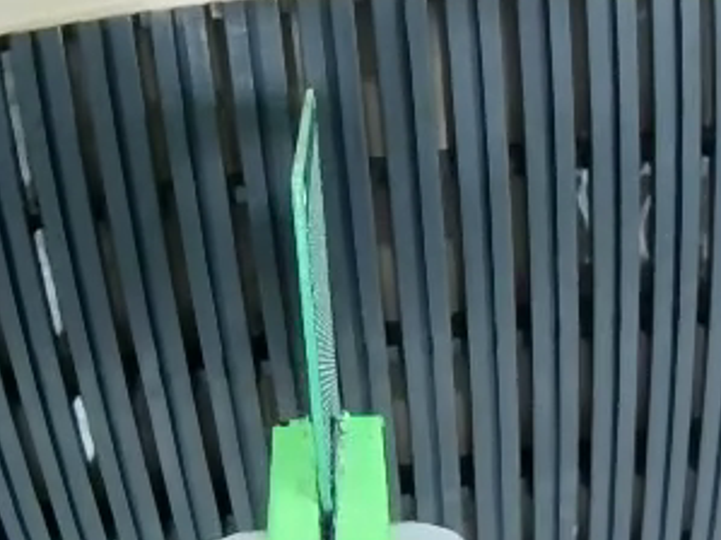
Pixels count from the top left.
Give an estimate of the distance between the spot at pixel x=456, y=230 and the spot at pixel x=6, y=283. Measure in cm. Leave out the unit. 10.7
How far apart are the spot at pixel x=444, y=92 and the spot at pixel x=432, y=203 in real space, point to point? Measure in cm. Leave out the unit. 2.5
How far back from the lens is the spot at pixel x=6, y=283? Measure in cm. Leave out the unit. 19.5
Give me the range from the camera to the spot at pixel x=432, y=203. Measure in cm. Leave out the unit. 19.6
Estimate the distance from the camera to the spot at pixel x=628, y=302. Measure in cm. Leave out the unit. 20.7
